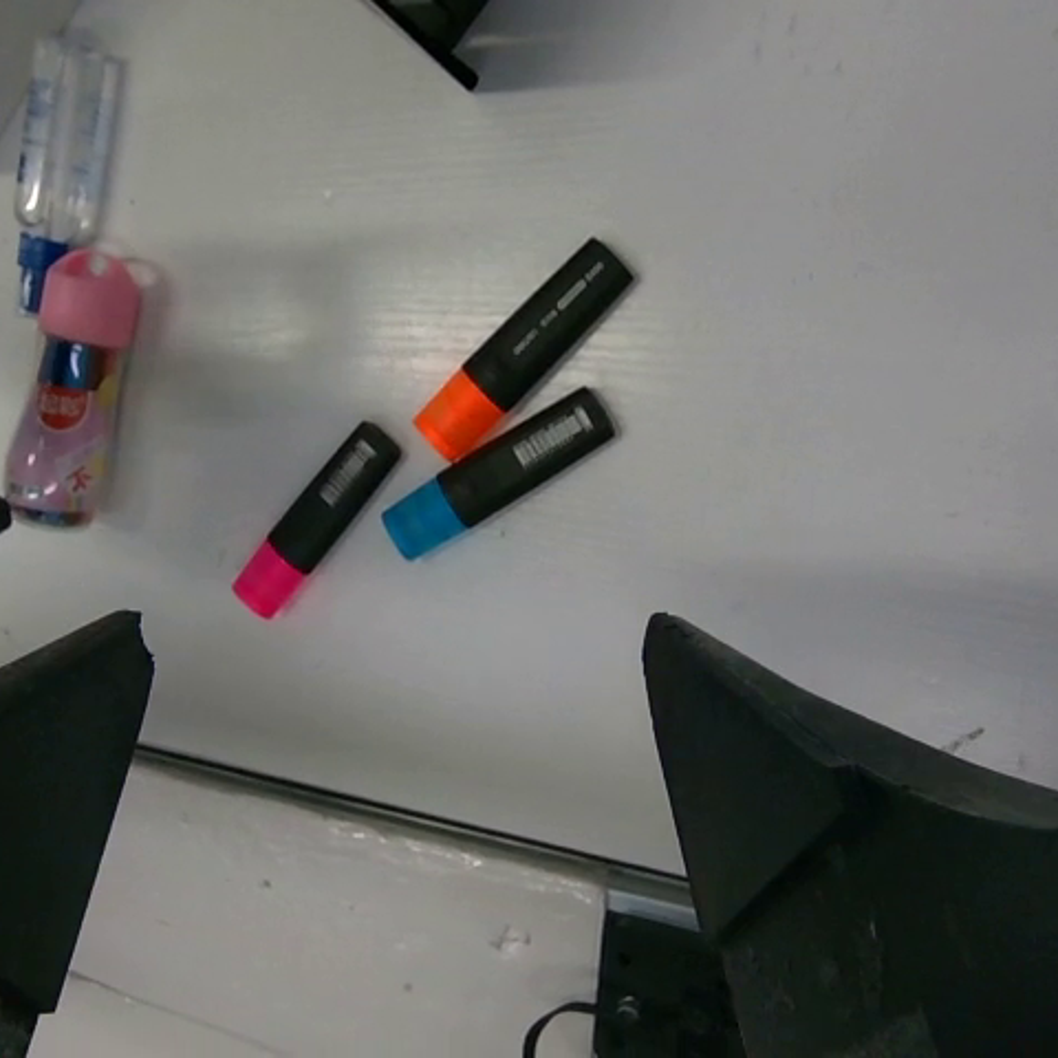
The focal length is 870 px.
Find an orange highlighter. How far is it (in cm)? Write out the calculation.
Position in the image: (547, 329)
Edge pixels: (433, 443), (616, 259)
Span in pixels = sqrt((616 - 433)**2 + (443 - 259)**2) = 260 px
Real span ~ 10.2 cm
Depth = focal length * real span / span in pixels = 870 * 10.2 / 260 = 34.1 cm
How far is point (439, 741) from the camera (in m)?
0.395
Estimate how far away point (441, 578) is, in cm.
38.4
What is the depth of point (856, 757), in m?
0.084
